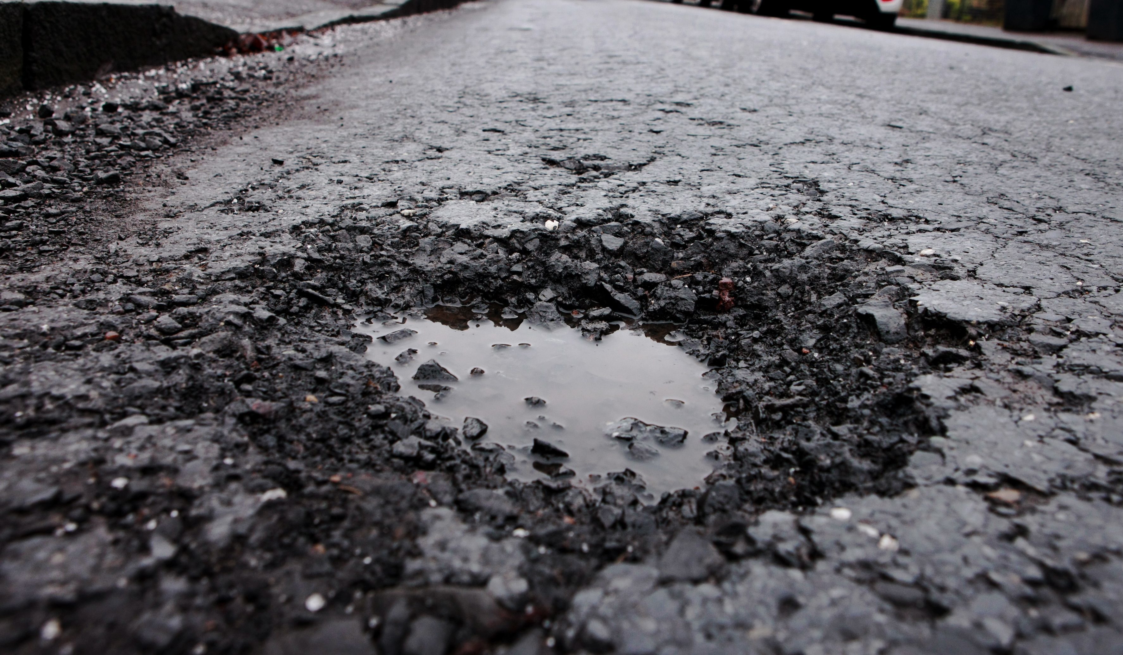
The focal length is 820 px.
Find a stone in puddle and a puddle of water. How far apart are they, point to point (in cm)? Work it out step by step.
Stone in puddle: at (646, 433), depth ~ 55.0 cm
Puddle of water: at (559, 393), depth ~ 59.1 cm
Offset in the image plane ~ 6.3 cm
Depth offset = 59.1 - 55.0 = 4.1 cm
Straight-line distance = sqrt(offset in the image plane**2 + depth offset**2) = sqrt(6.3**2 + 4.1**2) = 7.5 cm
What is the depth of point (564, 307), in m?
0.678
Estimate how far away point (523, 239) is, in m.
0.718
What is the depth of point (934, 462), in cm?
45.7
